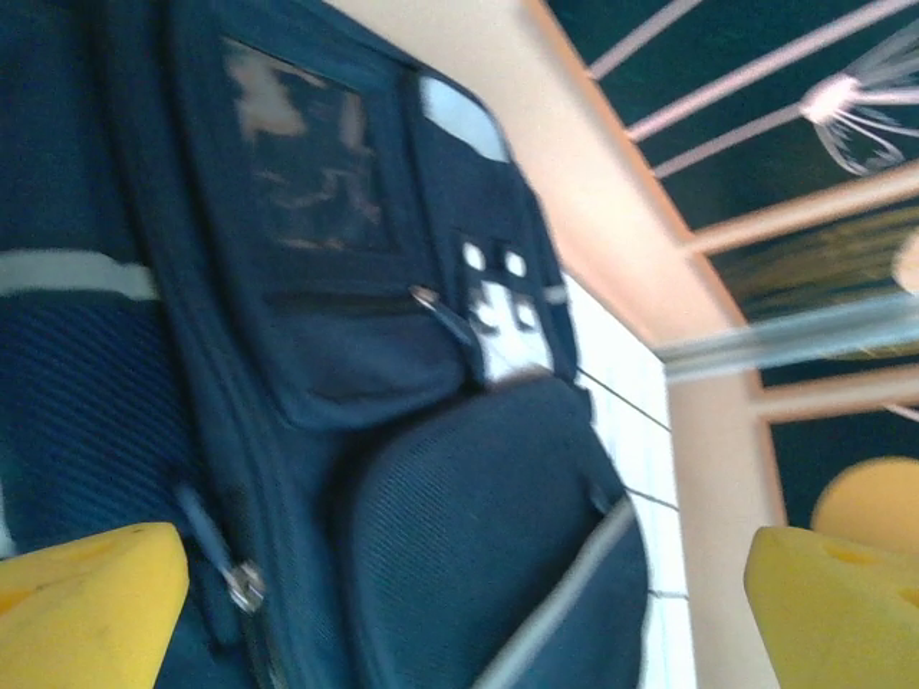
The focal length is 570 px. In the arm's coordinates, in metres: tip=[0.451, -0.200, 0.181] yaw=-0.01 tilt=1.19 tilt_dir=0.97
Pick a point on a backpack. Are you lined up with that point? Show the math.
Backpack: at (289, 338)
Spot straight below the gripper: (153, 569)
Gap right in the picture ≈ 0.031 m
Gap up in the picture ≈ 0.079 m
Picture right, in the arm's axes = (cos(yaw), sin(yaw)) = (cos(-0.01), sin(-0.01)) = (1.000, -0.010)
Picture up, in the arm's axes = (-sin(yaw), cos(yaw)) = (0.010, 1.000)
Move = gap right · picture right + gap up · picture up = 0.031 · (1.000, -0.010) + 0.079 · (0.010, 1.000) = (0.032, 0.079) m
Target = tip + move = (0.451, -0.200) + (0.032, 0.079) = (0.483, -0.121) m
Distance to move = √(0.032² + 0.079²) = 0.085 m
Lined up (within 0.02 m)? 0.085 ≥ 0.02, so no
